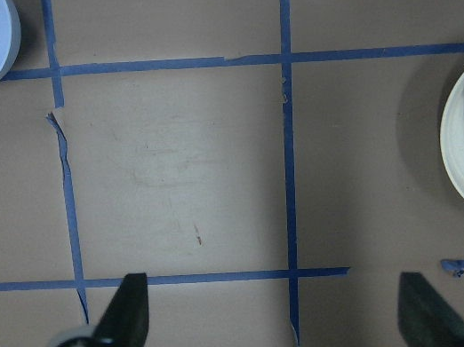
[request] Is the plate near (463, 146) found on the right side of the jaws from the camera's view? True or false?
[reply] True.
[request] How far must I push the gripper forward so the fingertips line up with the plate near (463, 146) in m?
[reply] 0.278 m.
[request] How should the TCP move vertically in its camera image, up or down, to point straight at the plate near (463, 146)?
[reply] Up.
